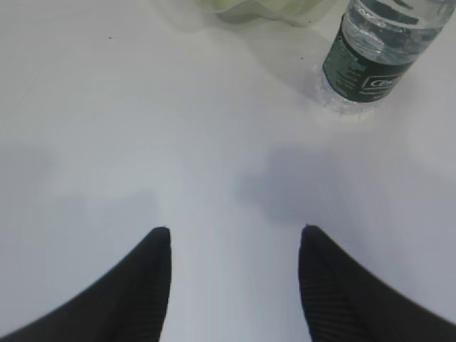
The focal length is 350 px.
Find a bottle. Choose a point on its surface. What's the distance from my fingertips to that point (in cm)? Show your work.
Where the fingertips would meet: pixel (234, 252), depth ~ 12.0 cm
Bottle: pixel (377, 58), depth ~ 23.5 cm
Forward = object depth - fingertip depth = 23.5 - 12.0 = 11.5 cm
Right of the fingertips ~ 9.7 cm
Down from the fingertips ~ -9.9 cm
Straight-line distance = sqrt(forward**2 + right**2 + down**2) = sqrt(11.5**2 + 9.7**2 + (-9.9)**2) = 18.0 cm
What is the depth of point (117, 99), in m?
0.322
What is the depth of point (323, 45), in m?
0.339
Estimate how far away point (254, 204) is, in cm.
28.8
